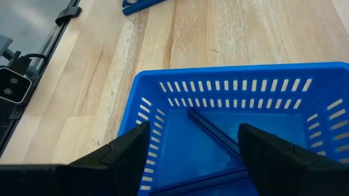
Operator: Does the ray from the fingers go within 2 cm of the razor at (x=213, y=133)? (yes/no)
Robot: No.
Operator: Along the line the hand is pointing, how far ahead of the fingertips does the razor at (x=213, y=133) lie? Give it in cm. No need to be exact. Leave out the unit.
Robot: 5
